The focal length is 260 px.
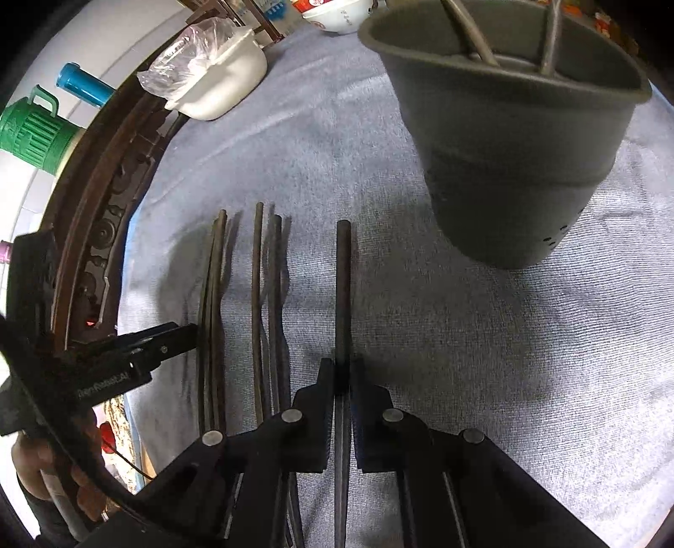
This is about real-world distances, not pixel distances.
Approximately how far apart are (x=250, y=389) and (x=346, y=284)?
0.292 feet

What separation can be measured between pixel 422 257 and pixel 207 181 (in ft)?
0.814

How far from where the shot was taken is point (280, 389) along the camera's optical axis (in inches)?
5.42

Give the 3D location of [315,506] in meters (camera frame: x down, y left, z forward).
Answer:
(0.124, 0.015, 0.116)

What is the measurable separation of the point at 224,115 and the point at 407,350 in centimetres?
40.0

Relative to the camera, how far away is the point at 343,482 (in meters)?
0.110

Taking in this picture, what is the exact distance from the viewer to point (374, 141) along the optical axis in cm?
14.9

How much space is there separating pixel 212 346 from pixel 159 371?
0.357 feet

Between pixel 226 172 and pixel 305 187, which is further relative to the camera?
pixel 226 172

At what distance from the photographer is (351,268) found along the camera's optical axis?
13.5 centimetres

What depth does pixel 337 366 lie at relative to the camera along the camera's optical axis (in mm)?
126

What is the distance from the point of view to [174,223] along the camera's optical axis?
0.253 meters

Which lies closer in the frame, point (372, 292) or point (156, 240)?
point (372, 292)

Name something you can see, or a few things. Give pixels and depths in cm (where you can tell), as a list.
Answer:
- single dark chopstick [342,287]: 13.4 cm
- grey tablecloth [463,345]: 10.3 cm
- white basin [219,88]
- dark utensil cup [505,148]

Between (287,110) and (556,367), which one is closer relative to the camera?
(556,367)

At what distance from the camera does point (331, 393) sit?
0.319 ft

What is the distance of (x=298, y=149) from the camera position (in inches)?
7.06

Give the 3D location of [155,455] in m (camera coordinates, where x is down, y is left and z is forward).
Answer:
(0.182, 0.214, 0.198)
